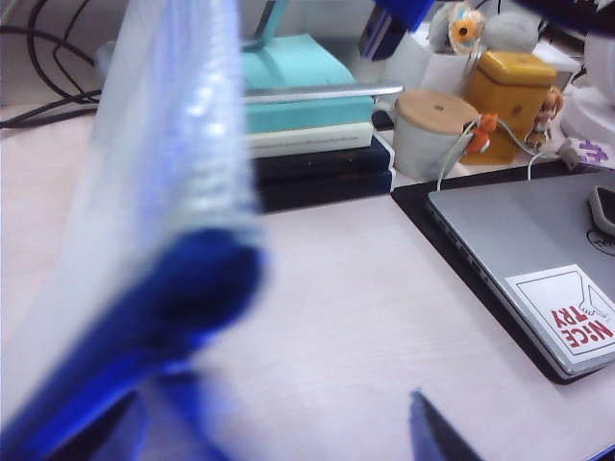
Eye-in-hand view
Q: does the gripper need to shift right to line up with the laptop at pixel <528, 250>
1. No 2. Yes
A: 2
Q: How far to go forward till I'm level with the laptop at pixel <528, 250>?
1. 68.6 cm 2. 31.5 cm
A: 2
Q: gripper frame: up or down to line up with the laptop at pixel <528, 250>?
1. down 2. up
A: 1
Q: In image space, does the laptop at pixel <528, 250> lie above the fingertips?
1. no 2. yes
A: 2
